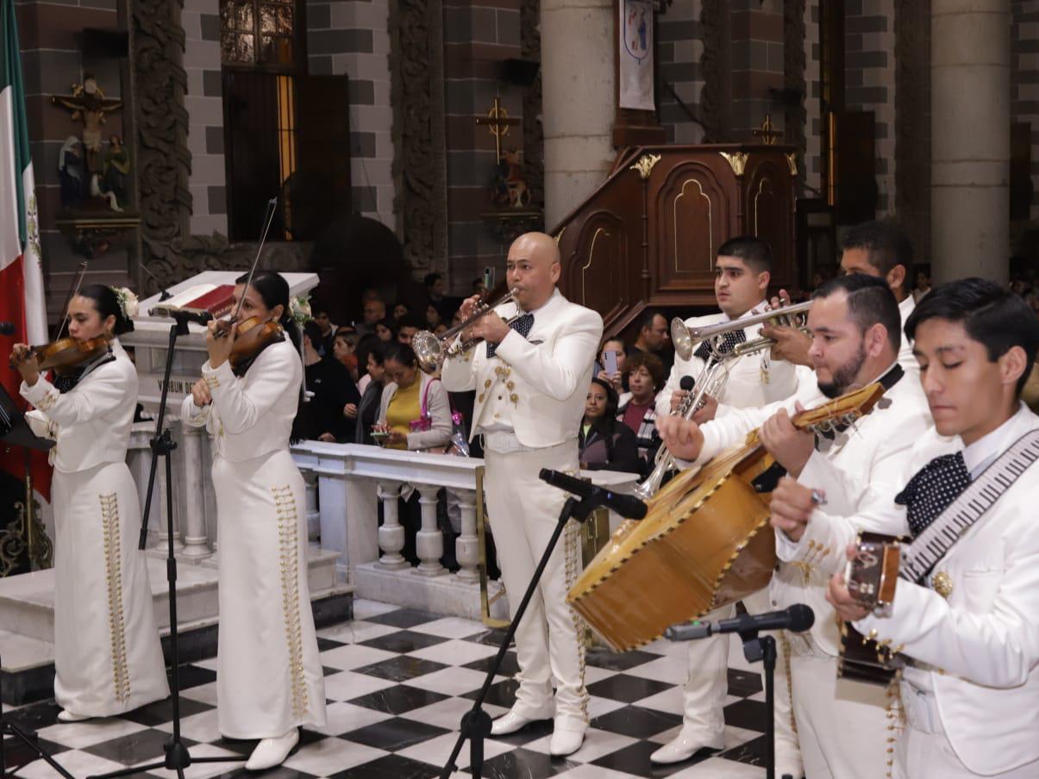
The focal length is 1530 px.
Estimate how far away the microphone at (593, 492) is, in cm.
379.9
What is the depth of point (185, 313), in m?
5.902
